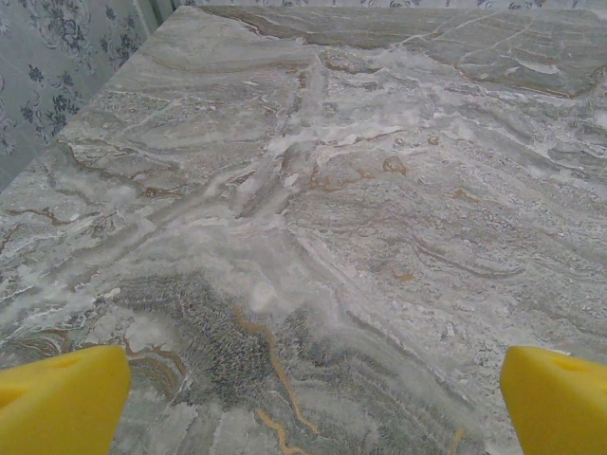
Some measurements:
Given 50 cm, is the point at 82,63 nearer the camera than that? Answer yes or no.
Yes.

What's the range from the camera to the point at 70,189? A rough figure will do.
23 cm.

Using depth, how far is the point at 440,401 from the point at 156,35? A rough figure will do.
38 cm.

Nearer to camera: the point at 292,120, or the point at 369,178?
The point at 369,178.

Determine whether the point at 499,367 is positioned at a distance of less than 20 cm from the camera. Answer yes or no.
Yes.

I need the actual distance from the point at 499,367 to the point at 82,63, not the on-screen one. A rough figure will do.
40 cm.

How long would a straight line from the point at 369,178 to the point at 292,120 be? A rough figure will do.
8 cm.

